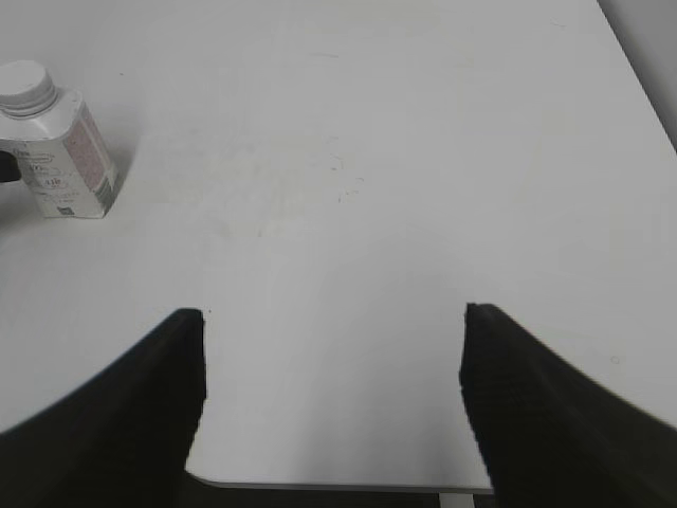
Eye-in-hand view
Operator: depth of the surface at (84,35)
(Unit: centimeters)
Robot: 60.4 cm
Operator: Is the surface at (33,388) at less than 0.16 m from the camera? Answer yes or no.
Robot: no
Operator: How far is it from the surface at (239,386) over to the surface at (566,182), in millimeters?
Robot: 334 mm
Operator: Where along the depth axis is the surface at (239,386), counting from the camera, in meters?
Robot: 0.359 m
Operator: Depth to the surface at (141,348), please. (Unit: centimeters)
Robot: 9.7 cm
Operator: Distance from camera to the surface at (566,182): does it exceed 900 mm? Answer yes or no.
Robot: no
